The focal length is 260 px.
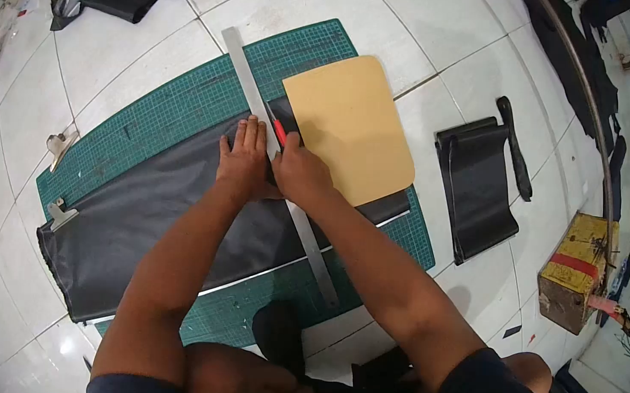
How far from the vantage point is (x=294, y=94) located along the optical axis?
461 mm

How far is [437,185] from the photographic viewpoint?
1.764ft

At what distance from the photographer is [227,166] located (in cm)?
39.8

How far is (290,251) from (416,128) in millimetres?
369

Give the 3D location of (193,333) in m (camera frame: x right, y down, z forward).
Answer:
(-0.273, 0.322, 0.501)

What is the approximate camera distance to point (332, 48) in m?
0.483

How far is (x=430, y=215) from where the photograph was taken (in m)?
0.543

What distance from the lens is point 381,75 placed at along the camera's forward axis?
474 mm

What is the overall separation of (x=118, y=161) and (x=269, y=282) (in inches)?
16.51

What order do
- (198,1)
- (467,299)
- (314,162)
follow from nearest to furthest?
(314,162) → (198,1) → (467,299)

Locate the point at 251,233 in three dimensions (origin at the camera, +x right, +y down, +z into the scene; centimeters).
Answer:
(-12.4, 7.4, 50.0)

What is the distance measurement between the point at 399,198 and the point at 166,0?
71.0 centimetres

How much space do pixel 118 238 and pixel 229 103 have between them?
397 mm

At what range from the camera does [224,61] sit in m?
0.457

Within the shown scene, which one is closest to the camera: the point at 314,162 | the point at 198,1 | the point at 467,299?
the point at 314,162

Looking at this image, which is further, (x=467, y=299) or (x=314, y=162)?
(x=467, y=299)

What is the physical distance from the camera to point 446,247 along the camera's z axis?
1.826 ft

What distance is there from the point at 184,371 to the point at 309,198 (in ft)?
0.887

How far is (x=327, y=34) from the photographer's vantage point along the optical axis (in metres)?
0.480

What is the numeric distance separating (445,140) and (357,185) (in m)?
0.227

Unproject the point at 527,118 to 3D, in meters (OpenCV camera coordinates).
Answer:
(0.622, -0.215, 0.549)

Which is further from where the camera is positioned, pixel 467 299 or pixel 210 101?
pixel 467 299
